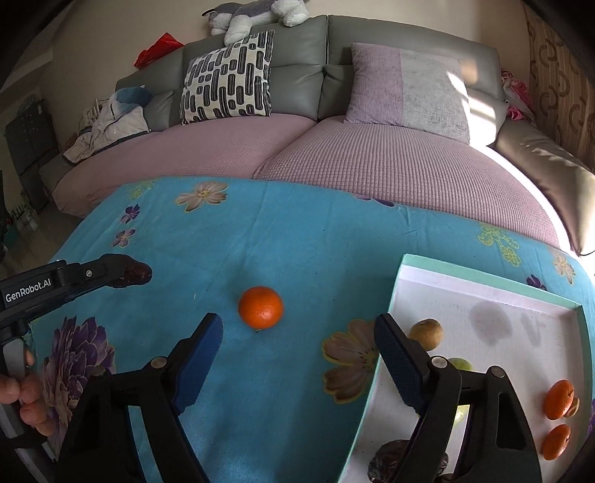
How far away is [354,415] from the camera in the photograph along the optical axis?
4.91 inches

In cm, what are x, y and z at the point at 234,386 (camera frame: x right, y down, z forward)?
(-4.5, 9.6, 14.2)

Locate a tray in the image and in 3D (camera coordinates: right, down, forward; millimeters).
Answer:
[486,282], at (180, 25, 159)

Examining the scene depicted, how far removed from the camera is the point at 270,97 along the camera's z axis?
2.294 feet

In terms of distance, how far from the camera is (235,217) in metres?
0.275

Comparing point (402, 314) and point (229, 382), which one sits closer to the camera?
point (229, 382)

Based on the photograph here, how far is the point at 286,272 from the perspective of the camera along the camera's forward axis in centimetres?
21.4

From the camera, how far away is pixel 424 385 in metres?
0.060

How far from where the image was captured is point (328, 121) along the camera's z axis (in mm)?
630

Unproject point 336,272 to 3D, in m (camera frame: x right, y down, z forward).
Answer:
(0.037, 0.015, 0.211)

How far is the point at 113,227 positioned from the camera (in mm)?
282

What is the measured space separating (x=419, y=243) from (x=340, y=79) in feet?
2.478

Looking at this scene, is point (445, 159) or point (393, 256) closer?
point (393, 256)

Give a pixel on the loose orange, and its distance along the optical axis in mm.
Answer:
(260,307), 166 mm

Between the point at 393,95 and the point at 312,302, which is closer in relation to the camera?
the point at 312,302

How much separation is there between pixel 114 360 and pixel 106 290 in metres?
0.098

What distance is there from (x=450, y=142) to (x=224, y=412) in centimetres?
68.4

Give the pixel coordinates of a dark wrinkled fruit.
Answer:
(391, 462)

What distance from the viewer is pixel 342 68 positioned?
0.630 meters

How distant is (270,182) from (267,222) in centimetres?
8.9

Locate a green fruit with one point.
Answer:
[460,363]
